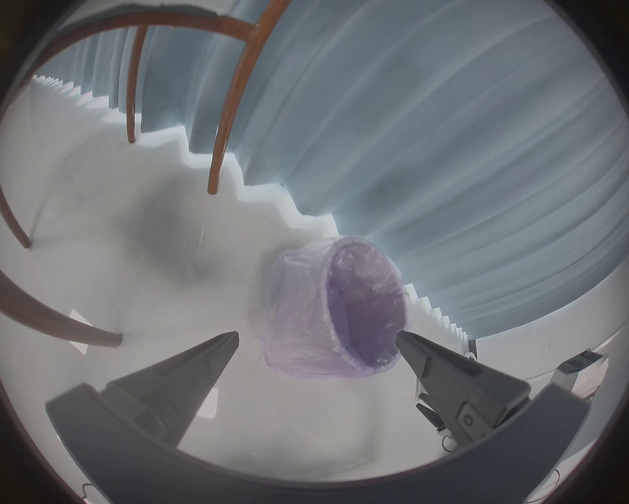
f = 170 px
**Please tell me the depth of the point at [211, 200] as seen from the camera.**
0.443 m.

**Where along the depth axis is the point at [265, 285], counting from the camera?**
0.439 m.

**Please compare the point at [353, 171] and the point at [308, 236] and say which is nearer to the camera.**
The point at [353, 171].

